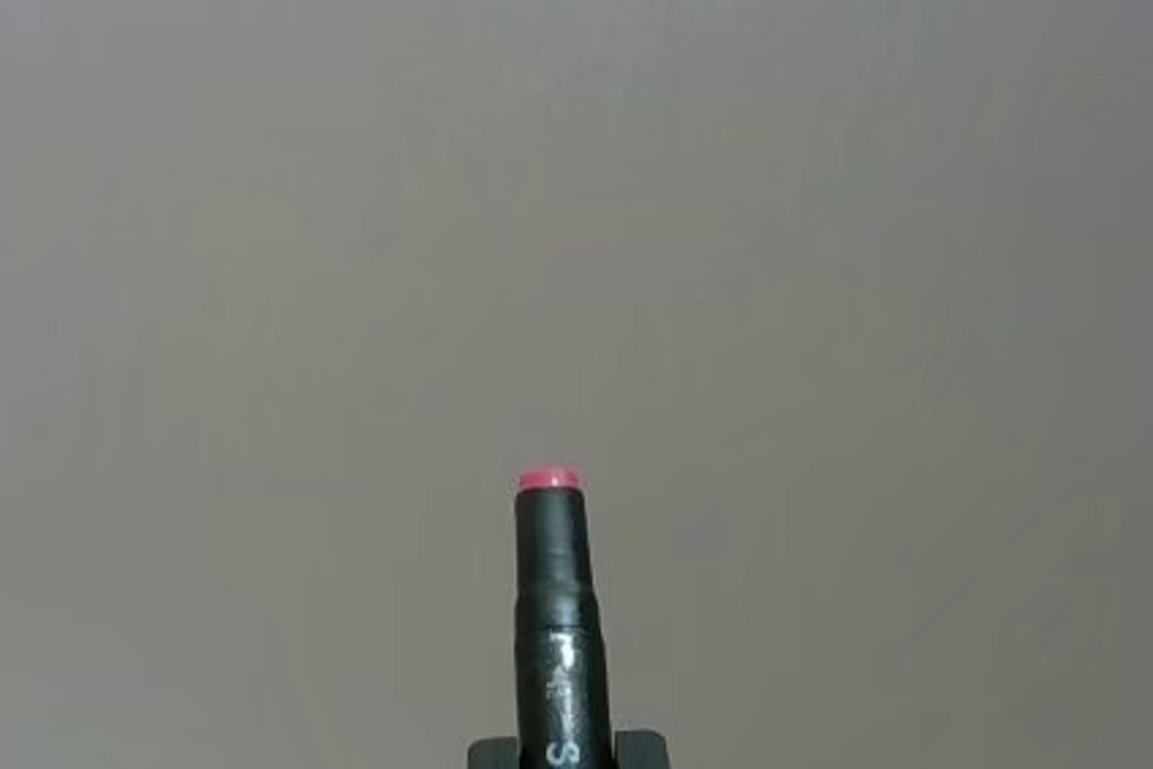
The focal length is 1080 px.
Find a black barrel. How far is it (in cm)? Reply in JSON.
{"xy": [556, 645], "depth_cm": 16.0}
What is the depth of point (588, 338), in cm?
28.2
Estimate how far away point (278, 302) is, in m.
0.30
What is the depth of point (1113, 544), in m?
0.26
